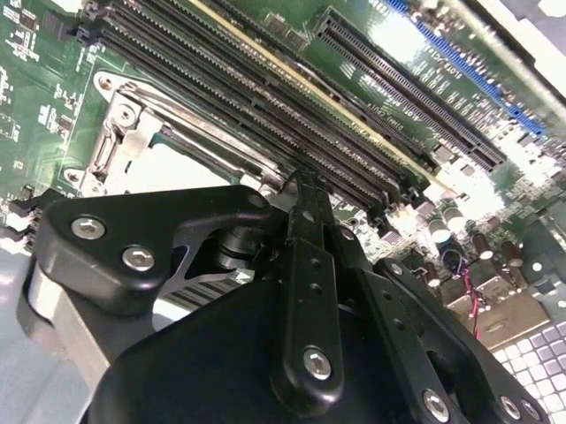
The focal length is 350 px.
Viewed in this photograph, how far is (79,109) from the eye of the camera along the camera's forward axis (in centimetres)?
15.0

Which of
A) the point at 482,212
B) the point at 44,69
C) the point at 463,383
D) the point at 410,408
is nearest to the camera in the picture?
the point at 410,408

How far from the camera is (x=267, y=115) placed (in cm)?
14.2

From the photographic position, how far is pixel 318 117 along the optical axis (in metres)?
0.141

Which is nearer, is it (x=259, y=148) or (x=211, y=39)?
(x=211, y=39)

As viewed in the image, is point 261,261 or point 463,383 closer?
point 463,383

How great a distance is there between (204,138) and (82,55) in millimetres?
56

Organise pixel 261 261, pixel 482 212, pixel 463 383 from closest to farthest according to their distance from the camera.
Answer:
pixel 463 383 < pixel 261 261 < pixel 482 212

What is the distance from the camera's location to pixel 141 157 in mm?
153

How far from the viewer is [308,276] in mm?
85

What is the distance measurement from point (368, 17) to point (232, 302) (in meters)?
0.105

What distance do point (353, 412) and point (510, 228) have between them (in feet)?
0.479

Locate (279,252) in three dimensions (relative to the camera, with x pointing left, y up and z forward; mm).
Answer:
(0, -12, 104)

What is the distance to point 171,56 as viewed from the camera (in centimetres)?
13.1

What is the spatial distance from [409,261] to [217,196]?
0.409ft

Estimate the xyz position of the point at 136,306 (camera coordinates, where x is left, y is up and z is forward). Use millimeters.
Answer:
(28, -19, 68)

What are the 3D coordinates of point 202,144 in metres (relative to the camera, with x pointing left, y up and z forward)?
(0.034, 0.028, 0.151)

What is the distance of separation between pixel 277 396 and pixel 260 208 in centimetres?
6.1

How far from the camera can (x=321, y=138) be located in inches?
5.79

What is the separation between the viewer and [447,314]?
0.103 metres

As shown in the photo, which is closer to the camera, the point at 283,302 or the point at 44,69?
the point at 283,302

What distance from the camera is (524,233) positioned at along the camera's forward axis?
169mm
